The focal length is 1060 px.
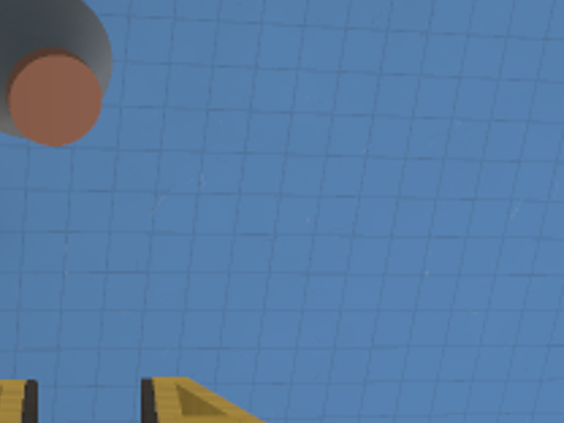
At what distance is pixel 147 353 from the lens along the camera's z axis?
58.1cm

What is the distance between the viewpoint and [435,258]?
61.9 centimetres

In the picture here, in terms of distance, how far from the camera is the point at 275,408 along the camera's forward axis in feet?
2.034

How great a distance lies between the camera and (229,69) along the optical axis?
1.772 feet

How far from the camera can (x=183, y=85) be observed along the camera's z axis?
21.06 inches

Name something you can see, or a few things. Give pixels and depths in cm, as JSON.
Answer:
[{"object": "bottle", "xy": [28, 36], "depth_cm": 35.0}]

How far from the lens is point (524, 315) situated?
0.653m
